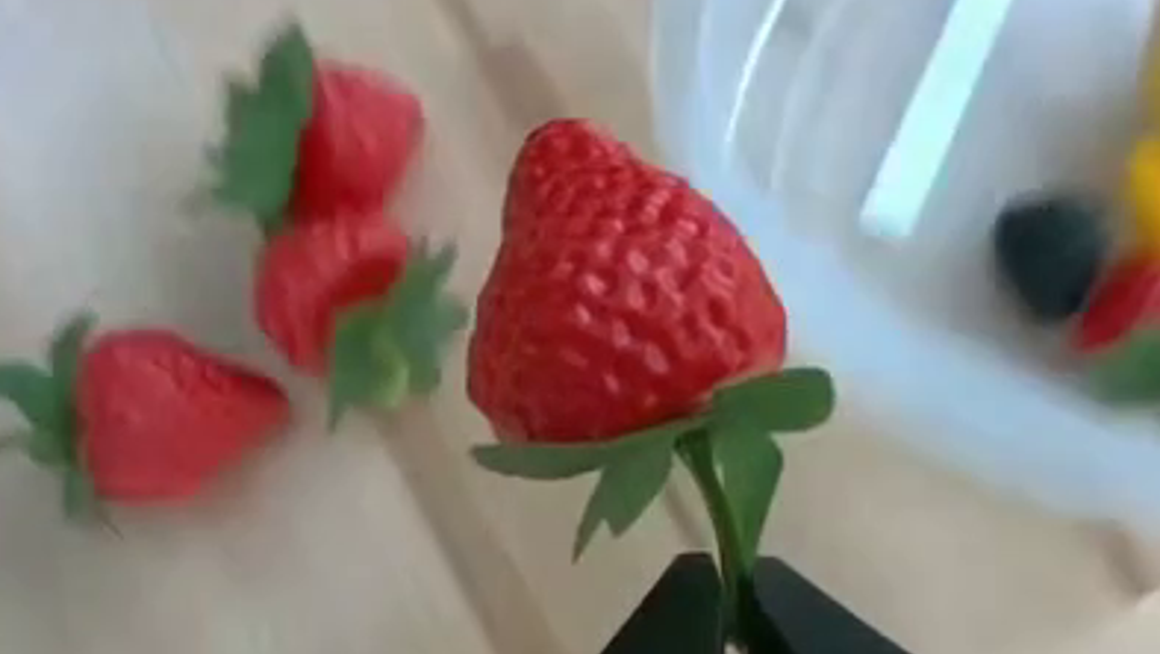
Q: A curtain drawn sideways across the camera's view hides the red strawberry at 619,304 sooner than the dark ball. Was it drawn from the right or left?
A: left
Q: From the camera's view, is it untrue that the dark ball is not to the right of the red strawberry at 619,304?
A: yes
